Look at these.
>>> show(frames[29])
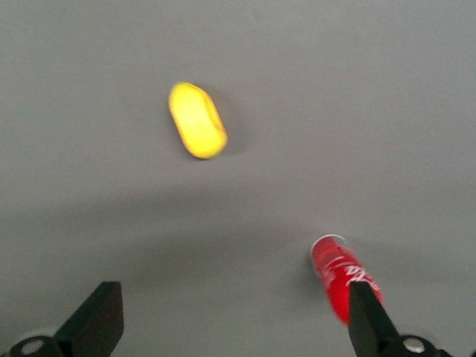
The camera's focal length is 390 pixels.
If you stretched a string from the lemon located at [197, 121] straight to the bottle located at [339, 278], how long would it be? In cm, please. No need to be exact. 22 centimeters.
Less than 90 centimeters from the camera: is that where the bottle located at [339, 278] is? Yes.
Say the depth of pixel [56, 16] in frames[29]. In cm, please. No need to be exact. 40 centimeters.
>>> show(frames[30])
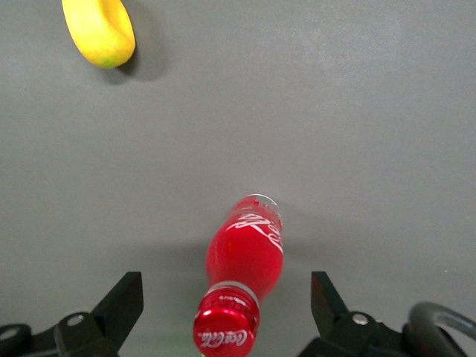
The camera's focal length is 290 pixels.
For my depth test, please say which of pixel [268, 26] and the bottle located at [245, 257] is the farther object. Pixel [268, 26].
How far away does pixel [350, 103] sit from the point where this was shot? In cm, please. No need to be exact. 28 centimeters.
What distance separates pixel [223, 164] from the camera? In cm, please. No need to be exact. 30 centimeters.
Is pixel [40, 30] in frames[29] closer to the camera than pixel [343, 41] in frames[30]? No.
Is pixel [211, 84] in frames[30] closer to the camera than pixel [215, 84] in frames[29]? Yes.
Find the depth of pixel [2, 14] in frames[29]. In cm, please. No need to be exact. 40 centimeters.
